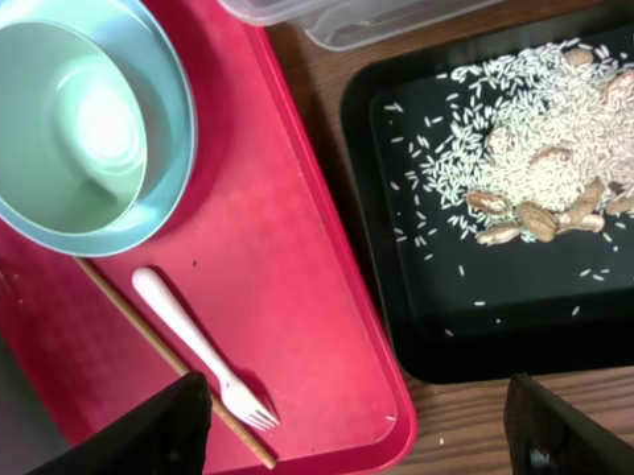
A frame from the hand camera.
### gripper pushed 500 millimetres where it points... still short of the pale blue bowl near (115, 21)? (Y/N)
N

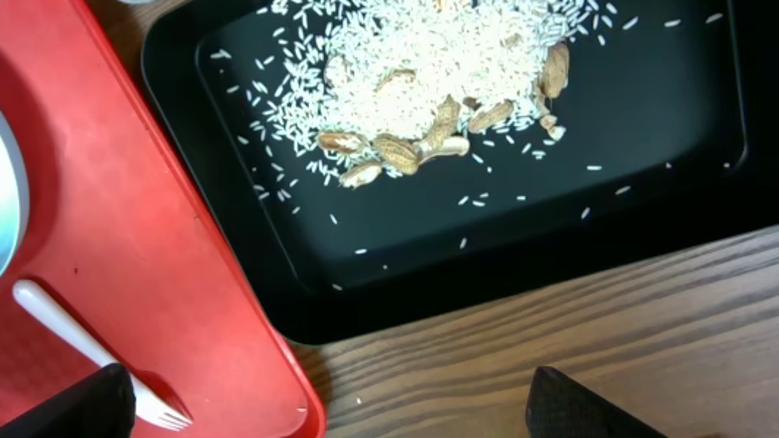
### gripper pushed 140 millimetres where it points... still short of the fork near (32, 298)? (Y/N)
Y

